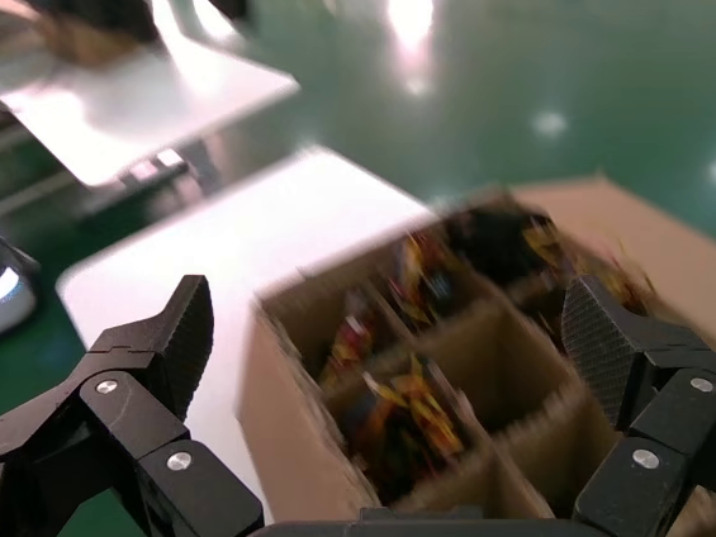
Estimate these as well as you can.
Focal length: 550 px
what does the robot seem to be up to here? picking or sorting small items
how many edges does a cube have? a cube has 12 edges.
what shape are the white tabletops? they look rectangular with rounded corners.
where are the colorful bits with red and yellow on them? they're inside the compartments of the cardboard box.
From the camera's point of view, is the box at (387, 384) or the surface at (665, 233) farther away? The surface at (665, 233)
